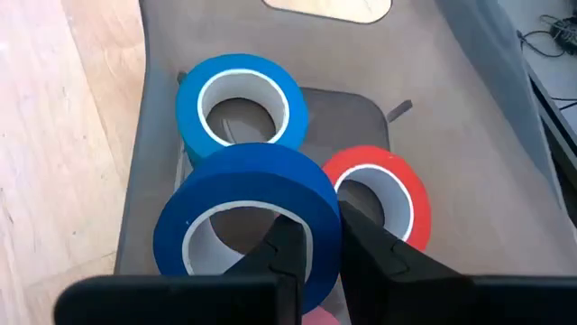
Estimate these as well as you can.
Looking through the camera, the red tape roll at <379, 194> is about 0.157 m away.
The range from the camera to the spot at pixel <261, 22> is 0.192 m.
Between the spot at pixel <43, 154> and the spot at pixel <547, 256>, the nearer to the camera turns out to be the spot at pixel <43, 154>.
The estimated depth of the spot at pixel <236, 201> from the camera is 0.087 m.
